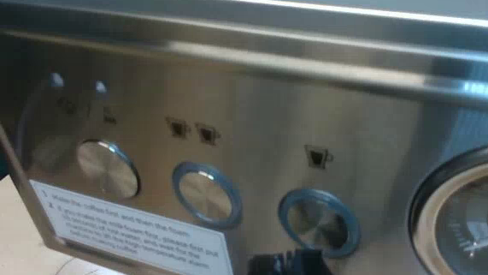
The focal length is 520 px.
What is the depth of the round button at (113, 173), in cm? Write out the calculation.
True span ≈ 1.9 cm
Edge pixels: (83, 143), (134, 194)
Span in the image = √((134 − 83)² + (194 − 143)²) = 72 px
Depth = focal length × true span ÷ span in the image = 520 × 1.9 ÷ 72 = 13.7 cm
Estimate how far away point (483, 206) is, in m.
0.10
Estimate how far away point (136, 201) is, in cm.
14.6
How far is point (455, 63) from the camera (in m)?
0.09
